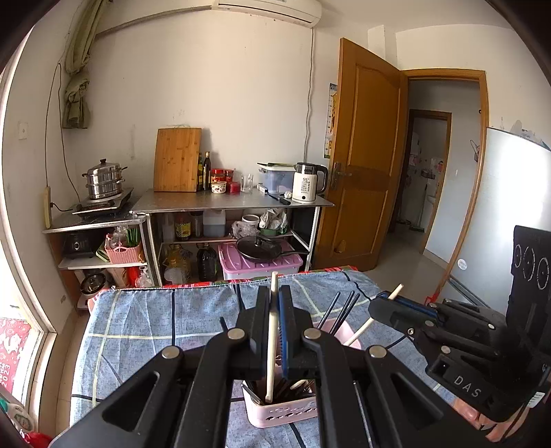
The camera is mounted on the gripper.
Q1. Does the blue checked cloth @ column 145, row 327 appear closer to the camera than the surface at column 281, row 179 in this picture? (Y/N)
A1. Y

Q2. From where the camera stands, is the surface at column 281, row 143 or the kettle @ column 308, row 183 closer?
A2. kettle @ column 308, row 183

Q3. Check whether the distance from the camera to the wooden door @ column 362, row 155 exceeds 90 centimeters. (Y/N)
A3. Y

